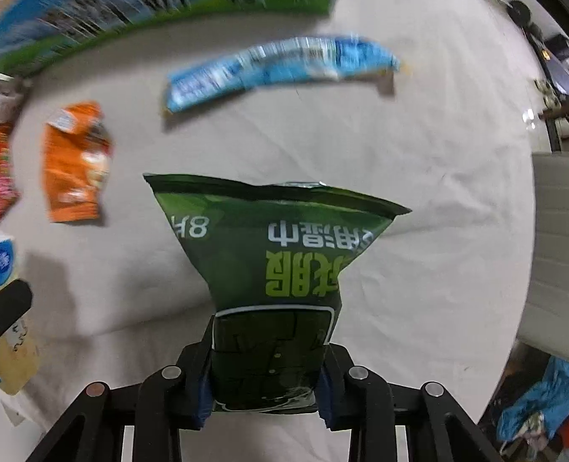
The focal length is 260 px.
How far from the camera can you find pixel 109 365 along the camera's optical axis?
147 millimetres

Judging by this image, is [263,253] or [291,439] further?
[291,439]

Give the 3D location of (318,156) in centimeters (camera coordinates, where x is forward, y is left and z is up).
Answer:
(15.4, -2.1, 4.6)

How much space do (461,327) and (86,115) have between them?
0.335 metres

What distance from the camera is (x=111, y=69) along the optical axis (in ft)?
0.477

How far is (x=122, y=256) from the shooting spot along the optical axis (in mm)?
147

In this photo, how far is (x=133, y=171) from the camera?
0.483 feet

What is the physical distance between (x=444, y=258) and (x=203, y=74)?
208 mm

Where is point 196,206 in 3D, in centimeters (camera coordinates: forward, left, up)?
(7.0, 2.5, 0.7)

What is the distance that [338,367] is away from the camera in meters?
0.081

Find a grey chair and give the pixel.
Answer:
(565, 257)

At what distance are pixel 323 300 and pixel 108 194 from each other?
0.514ft

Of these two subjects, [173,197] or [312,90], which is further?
[312,90]

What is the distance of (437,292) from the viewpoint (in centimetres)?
15.7

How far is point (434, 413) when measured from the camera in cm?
5.3

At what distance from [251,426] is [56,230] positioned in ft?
0.702

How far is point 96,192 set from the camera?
14.6 centimetres

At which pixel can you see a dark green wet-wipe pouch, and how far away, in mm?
[271, 266], 68 mm
